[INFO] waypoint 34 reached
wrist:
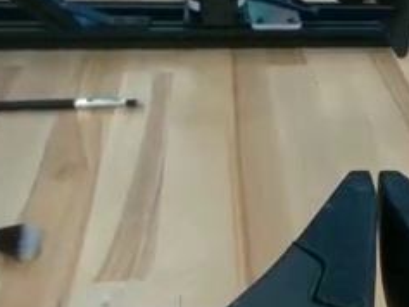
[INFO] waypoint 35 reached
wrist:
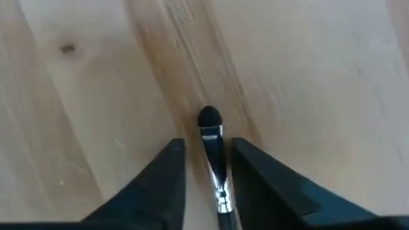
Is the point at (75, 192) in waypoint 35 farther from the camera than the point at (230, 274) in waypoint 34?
No.
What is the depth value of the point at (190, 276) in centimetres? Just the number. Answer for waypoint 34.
34.5
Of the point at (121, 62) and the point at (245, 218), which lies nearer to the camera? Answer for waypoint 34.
point at (245, 218)
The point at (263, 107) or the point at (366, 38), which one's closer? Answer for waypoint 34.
point at (263, 107)
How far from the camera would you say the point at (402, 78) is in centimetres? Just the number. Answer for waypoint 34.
51.3
